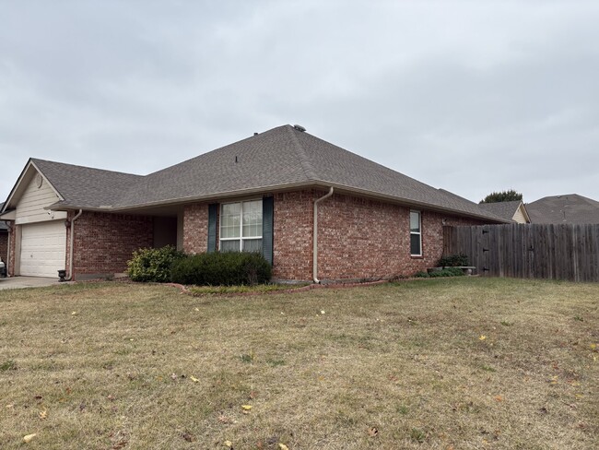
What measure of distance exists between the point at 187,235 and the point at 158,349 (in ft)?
30.8

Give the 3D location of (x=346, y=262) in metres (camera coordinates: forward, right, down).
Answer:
(11.88, 1.40, 1.10)

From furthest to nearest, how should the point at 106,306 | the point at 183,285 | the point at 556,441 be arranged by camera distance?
the point at 183,285
the point at 106,306
the point at 556,441

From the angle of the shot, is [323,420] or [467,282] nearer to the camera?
[323,420]

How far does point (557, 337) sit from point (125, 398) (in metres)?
5.69

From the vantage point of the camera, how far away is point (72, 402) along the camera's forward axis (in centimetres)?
354

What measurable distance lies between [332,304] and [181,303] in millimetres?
3131

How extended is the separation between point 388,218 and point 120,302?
8.70 metres

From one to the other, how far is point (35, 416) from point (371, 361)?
327 centimetres

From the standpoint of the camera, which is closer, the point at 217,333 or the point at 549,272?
the point at 217,333

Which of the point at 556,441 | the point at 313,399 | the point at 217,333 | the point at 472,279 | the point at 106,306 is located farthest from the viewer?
the point at 472,279

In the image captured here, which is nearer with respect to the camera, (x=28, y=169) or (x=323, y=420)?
(x=323, y=420)

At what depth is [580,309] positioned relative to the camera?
7.91 metres

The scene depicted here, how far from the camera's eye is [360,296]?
30.2 feet

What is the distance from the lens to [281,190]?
11242 mm

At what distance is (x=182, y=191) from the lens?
551 inches

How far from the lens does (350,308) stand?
7.77 metres

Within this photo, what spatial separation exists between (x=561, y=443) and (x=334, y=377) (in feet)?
6.33

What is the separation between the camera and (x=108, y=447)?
2.82 meters

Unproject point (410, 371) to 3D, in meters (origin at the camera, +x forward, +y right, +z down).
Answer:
(4.32, 1.19, 1.57)

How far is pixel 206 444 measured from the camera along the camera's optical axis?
2877 mm

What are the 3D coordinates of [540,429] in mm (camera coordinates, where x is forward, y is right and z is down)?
(3135, 1873, 1586)

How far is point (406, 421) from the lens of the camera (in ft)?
10.5
